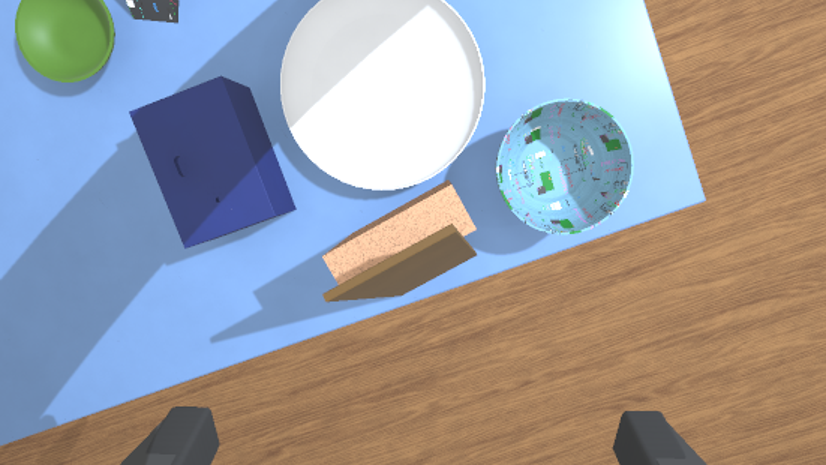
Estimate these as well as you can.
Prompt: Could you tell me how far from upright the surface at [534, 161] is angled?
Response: Roughly 90°

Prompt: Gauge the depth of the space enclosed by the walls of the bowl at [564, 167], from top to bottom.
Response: Roughly 6cm

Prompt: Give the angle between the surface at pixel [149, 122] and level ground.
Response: Roughly 0°

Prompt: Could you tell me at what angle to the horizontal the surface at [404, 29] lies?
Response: Roughly 0°

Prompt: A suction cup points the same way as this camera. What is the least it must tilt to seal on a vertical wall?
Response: Roughly 81°

